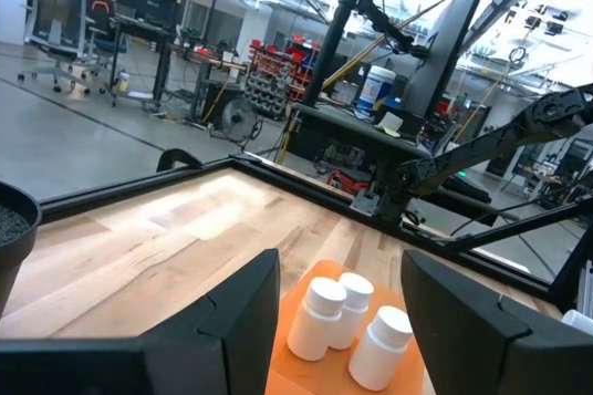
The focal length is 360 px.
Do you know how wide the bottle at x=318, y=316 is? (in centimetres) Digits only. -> 4
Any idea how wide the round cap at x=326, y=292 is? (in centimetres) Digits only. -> 3
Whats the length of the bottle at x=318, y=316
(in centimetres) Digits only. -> 8
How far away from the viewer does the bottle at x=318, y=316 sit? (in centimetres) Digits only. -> 32
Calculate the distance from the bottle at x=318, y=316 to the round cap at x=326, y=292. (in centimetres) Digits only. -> 2
